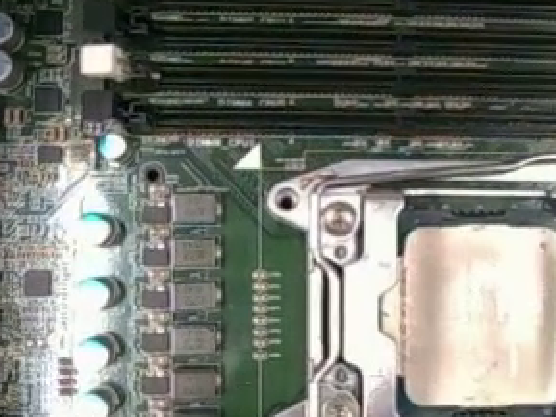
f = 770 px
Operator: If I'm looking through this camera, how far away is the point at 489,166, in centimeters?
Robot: Close to 18.6 cm.
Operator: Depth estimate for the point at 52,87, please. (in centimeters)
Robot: Its depth is about 19.2 cm.
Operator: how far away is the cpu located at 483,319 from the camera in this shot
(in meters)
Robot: About 0.179 m.
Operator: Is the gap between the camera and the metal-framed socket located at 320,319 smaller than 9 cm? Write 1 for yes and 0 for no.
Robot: 0
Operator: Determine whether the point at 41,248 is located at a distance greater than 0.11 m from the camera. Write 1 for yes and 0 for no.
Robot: 1
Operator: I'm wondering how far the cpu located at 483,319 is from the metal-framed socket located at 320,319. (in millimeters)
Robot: It's about 39 mm.
